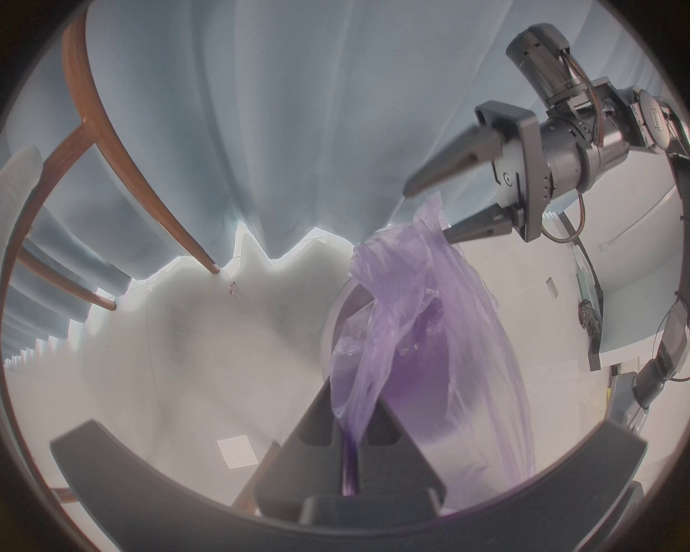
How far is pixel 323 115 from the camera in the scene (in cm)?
21.1

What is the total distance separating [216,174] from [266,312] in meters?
0.287

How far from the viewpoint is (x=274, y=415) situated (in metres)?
0.308

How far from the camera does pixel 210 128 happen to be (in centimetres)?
18.0

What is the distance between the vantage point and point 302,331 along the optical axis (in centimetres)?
38.8

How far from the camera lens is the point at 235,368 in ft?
1.069

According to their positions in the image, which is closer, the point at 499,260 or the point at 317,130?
the point at 317,130

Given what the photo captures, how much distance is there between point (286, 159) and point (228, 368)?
397mm

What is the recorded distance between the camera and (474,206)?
0.506 meters

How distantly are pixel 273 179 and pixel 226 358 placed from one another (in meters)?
0.352

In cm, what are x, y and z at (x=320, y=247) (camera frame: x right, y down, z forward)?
(-6.4, -7.3, 48.0)

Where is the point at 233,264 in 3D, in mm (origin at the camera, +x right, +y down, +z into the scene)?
(-265, -26, 405)

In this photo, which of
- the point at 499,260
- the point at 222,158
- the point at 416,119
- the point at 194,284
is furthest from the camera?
the point at 499,260

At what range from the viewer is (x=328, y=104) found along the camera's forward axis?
0.648 feet

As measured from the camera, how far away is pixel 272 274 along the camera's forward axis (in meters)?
0.420

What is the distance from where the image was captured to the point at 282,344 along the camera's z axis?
1.205 feet

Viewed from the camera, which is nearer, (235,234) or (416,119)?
(416,119)

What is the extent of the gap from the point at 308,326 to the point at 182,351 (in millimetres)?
290

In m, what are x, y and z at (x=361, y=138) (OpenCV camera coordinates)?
(0.025, -0.207, 0.242)

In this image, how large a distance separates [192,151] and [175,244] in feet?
0.803

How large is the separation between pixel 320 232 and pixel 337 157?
23.4 cm

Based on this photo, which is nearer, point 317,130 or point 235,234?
point 317,130

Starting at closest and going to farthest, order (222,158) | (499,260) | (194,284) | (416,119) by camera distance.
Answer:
(416,119)
(222,158)
(194,284)
(499,260)
